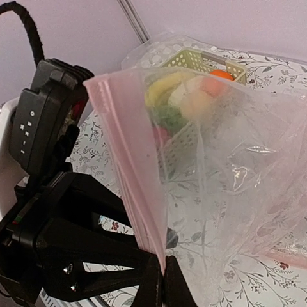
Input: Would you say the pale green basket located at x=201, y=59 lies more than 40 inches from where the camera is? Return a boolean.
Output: false
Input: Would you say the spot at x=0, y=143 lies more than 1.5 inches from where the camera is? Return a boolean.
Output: true
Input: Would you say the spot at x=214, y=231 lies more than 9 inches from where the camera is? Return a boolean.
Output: true
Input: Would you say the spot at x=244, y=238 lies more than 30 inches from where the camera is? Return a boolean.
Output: false
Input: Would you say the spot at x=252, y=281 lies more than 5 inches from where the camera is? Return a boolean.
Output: true
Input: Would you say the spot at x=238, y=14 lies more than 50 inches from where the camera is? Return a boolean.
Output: false
